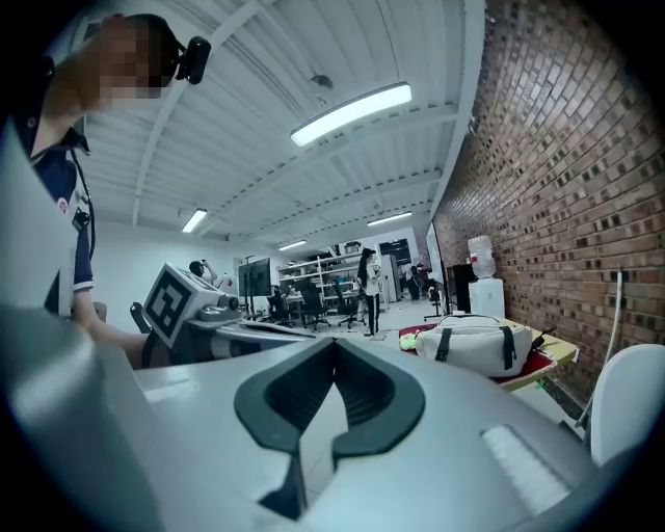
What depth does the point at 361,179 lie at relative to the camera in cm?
280.6

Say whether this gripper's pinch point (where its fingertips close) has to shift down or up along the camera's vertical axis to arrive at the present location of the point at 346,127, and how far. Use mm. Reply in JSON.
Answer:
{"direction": "up", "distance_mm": 1753}

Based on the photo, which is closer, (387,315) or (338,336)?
(338,336)

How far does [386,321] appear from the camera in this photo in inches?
132.86

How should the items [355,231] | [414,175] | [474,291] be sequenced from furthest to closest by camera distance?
[355,231]
[414,175]
[474,291]

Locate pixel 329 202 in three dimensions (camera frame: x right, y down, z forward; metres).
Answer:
(-0.144, -1.372, 3.476)

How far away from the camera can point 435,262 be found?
2218mm

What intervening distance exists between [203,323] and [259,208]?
372.5 cm

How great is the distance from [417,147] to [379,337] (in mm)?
3165

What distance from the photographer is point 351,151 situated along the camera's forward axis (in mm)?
2071

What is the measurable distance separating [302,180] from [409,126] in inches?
75.09

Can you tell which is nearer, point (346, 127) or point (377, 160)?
point (346, 127)

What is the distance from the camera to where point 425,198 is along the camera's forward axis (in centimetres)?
379.9

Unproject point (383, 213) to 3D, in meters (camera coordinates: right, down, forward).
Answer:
(1.418, -1.423, 4.422)

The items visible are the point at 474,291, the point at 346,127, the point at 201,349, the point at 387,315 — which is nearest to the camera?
the point at 201,349

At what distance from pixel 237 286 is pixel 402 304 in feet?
16.170

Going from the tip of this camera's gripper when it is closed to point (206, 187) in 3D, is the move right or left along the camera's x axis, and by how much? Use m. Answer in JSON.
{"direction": "left", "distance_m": 2.280}

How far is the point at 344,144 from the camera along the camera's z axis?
5.622 ft

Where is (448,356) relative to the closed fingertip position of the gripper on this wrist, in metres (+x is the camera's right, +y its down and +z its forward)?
(0.317, 0.212, 0.231)

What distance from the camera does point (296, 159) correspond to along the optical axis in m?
2.022

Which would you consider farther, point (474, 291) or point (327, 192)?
point (327, 192)

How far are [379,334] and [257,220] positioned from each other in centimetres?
390.2

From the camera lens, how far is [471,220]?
1.767m

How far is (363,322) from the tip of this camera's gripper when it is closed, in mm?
3655

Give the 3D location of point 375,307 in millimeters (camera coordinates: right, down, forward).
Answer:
(645, 747, 2456)

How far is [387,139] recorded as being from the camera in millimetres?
1866

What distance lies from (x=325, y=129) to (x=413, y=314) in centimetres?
395.0
